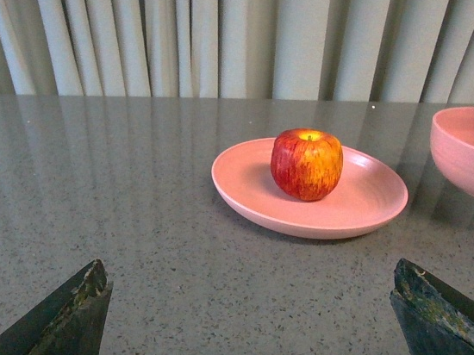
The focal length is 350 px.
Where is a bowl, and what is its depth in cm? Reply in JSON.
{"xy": [464, 170], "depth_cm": 28.0}
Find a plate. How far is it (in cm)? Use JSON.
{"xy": [370, 195], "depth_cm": 35.6}
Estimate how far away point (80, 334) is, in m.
0.082
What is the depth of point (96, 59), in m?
0.677
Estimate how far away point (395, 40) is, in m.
0.680
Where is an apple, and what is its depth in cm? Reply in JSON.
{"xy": [306, 156], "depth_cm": 31.6}
